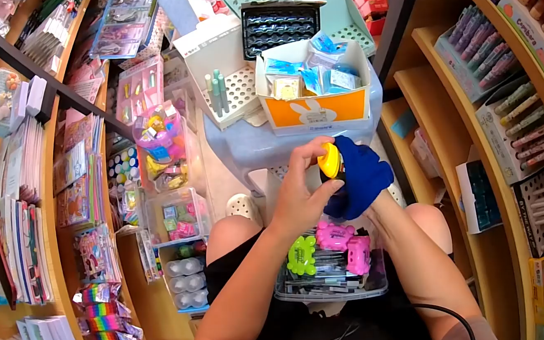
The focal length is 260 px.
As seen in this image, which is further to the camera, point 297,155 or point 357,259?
point 357,259

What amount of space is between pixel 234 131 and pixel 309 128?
14.9 cm

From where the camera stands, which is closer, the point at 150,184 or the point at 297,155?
the point at 297,155

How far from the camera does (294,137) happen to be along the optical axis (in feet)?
1.518

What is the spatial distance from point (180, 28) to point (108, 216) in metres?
0.517

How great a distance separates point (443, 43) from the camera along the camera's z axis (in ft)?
1.247

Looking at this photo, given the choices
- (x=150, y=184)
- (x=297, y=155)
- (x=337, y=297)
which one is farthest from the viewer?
(x=150, y=184)

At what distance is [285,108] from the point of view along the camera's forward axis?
373 millimetres

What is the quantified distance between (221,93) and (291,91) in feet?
0.392

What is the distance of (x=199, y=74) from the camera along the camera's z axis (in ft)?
1.434

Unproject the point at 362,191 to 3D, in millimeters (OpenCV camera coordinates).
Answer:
(117, 29, 315)

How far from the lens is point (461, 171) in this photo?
479 mm

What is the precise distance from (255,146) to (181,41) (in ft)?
0.800

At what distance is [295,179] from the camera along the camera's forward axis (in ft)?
1.024

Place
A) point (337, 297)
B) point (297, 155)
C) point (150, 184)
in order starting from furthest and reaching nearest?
point (150, 184)
point (337, 297)
point (297, 155)

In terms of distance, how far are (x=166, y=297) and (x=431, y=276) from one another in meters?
0.882

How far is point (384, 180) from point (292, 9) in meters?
0.350

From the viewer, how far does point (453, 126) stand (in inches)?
22.06

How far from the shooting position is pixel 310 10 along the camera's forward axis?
0.413 metres

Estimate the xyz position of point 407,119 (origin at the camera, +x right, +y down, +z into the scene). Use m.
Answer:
(0.466, -0.168, 0.775)

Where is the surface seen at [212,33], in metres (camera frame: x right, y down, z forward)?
(-0.115, -0.248, 0.411)

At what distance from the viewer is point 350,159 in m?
0.317
